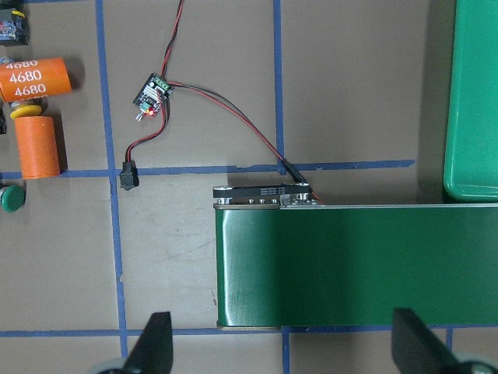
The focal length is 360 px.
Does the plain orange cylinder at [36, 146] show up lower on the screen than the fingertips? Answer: No.
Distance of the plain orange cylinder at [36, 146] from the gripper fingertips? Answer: That's about 17.5 inches.
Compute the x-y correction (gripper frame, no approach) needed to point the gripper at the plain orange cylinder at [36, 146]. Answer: Move 11.7 inches to the left and 3.0 inches up.
